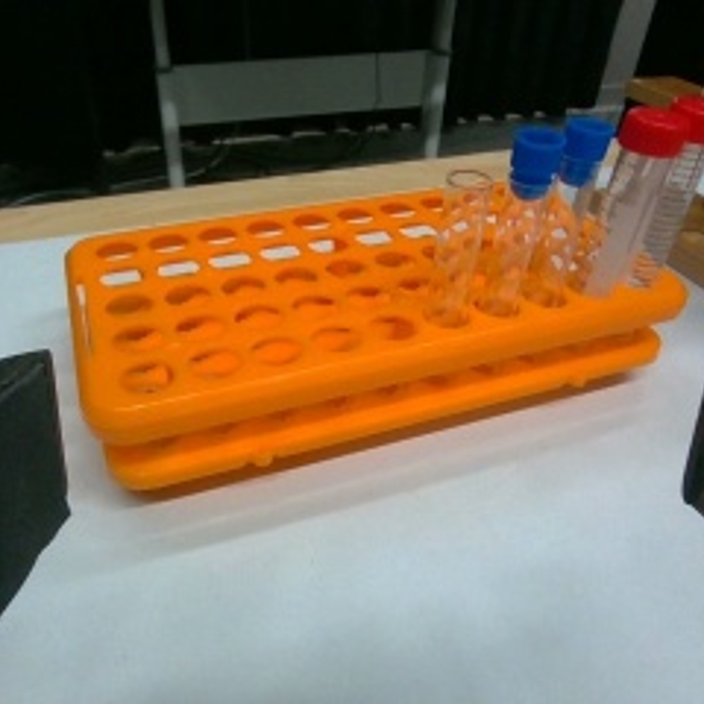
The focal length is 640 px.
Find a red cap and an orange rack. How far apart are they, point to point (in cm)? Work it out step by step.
Red cap: at (652, 136), depth ≈ 21.1 cm
Orange rack: at (265, 353), depth ≈ 22.7 cm
Gap across the image ≈ 14.9 cm
Depth gap = 22.7 - 21.1 = 1.6 cm
Total distance = √(gap across the image² + depth gap²) = √(14.9² + 1.6²) = 15.0 cm
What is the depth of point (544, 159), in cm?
20.3
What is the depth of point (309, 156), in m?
2.138
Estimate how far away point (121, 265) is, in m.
0.269
